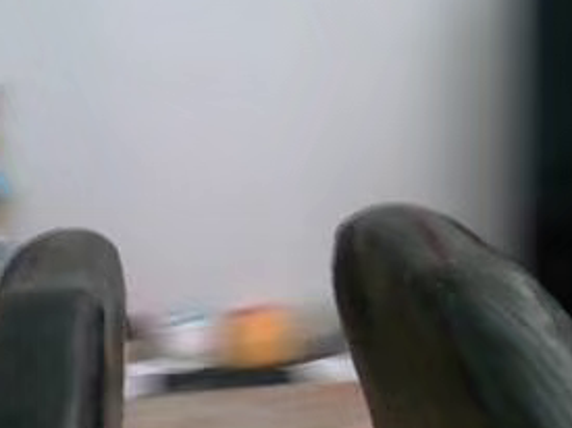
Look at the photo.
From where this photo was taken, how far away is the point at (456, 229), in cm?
8.8 centimetres
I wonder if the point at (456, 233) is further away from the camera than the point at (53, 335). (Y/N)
Y
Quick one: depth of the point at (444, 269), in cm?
7.8 centimetres
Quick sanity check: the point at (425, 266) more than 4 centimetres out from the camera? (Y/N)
Y
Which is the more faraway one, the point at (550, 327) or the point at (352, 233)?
the point at (352, 233)
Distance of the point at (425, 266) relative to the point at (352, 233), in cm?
2.1 centimetres
